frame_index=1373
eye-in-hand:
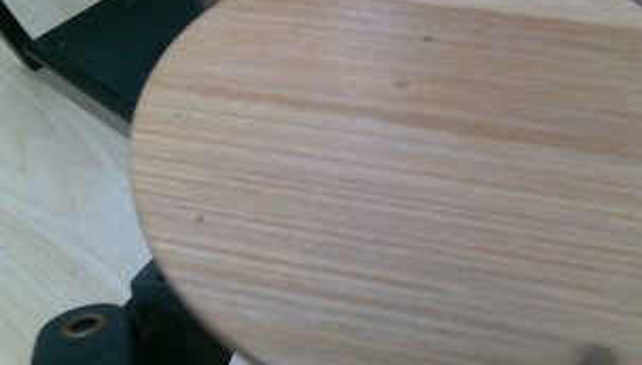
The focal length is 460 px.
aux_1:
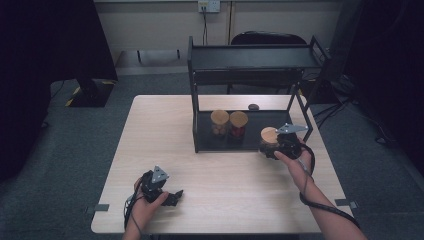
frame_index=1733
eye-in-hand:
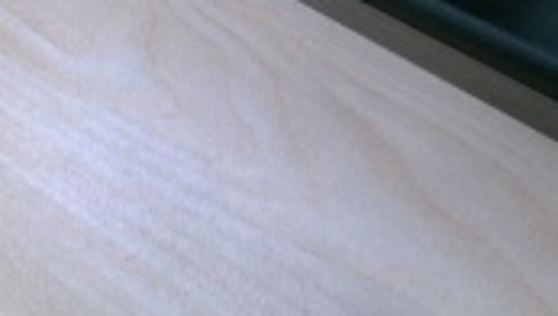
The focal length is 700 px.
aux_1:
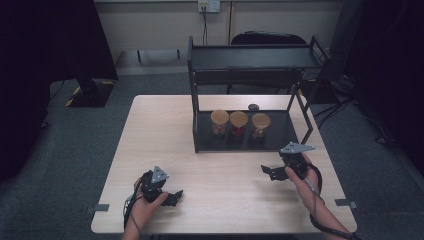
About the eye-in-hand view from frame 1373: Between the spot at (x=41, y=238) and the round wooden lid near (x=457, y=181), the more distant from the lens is the spot at (x=41, y=238).
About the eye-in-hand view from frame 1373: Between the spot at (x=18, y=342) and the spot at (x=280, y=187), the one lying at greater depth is the spot at (x=18, y=342).
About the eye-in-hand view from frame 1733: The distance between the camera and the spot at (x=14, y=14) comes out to 181mm.
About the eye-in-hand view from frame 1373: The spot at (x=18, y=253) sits 198mm from the camera.
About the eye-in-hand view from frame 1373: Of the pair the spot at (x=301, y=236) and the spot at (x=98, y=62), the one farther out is the spot at (x=98, y=62).
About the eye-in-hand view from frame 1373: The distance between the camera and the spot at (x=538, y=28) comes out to 53mm.
